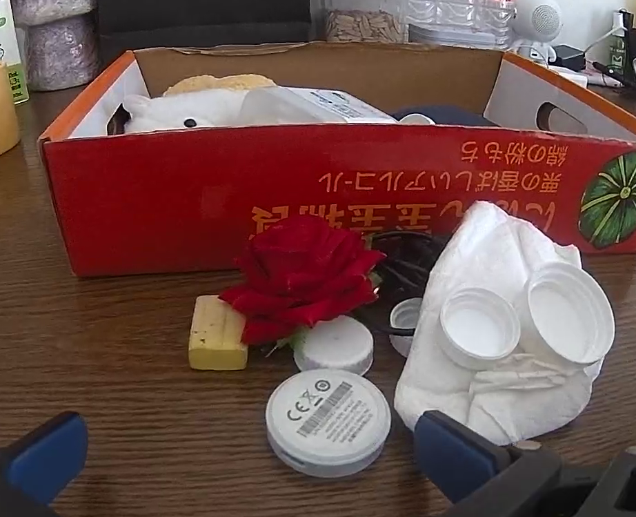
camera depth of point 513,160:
22.6 centimeters
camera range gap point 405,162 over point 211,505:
7.9 centimeters
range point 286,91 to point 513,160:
12.6 centimeters
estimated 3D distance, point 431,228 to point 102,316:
15.5 centimeters
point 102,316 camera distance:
20.8 centimeters
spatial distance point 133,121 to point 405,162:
15.2 centimeters
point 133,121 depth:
26.7 centimeters
